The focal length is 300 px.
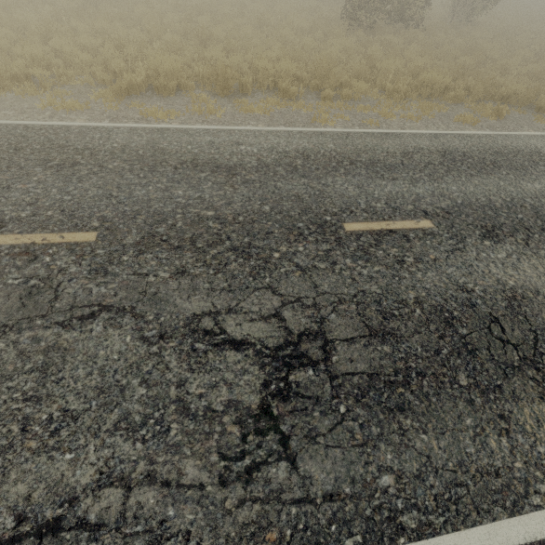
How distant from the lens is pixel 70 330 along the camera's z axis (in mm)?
3015

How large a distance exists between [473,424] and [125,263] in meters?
4.17

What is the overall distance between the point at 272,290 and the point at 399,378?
5.53 ft

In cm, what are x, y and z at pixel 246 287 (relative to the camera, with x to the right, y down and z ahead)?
(-31, 19, 361)

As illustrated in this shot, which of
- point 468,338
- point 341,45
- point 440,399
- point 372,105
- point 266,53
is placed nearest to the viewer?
point 440,399

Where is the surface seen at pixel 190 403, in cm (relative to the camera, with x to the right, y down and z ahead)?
(-76, 121, 271)

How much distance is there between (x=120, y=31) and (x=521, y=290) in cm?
1332

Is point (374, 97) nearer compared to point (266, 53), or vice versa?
point (374, 97)

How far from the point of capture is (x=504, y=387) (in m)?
3.16

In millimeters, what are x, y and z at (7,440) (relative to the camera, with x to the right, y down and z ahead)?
(-2167, 1376, 2372)

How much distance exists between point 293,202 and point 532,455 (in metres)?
4.11

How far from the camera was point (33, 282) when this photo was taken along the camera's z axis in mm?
3342

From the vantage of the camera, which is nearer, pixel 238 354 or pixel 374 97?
pixel 238 354

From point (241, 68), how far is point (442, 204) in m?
7.93

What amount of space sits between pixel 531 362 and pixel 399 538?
2478 millimetres

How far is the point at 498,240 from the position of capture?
4749 mm

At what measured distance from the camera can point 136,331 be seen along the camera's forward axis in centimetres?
309

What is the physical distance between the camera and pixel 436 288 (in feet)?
12.9

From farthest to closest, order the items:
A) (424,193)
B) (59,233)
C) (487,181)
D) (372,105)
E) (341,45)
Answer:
1. (341,45)
2. (372,105)
3. (487,181)
4. (424,193)
5. (59,233)

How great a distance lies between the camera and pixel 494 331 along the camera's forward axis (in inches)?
142

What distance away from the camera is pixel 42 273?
3.43 meters

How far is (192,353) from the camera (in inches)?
118

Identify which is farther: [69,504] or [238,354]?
[238,354]
